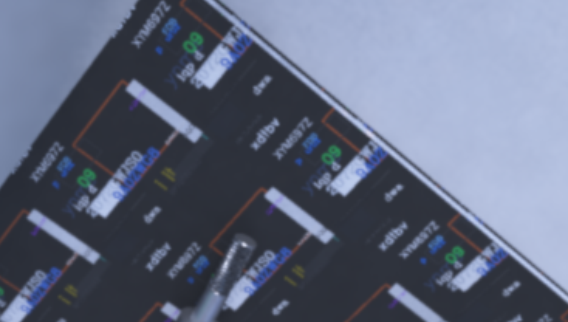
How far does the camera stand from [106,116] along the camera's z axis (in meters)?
0.262

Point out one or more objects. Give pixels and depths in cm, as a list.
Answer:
- bolt [201, 316]: 27.8 cm
- book [307, 302]: 29.6 cm

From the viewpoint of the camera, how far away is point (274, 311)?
0.296m

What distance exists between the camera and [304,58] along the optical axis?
293mm

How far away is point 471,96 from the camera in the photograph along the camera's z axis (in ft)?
0.998
